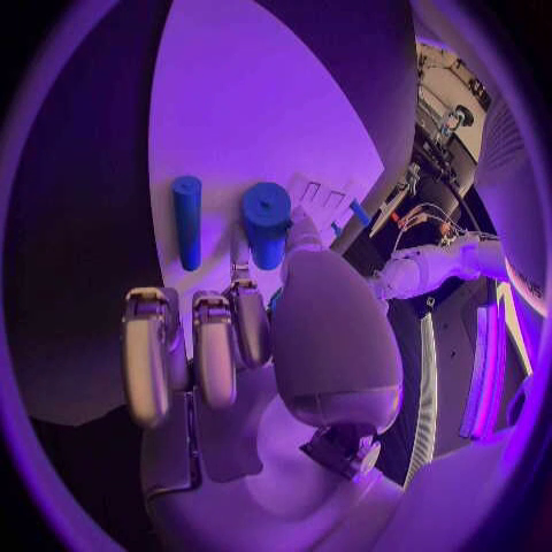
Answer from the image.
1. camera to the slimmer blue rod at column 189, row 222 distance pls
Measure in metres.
0.070 m.
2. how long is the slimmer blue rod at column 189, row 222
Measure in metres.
It's 0.048 m long.
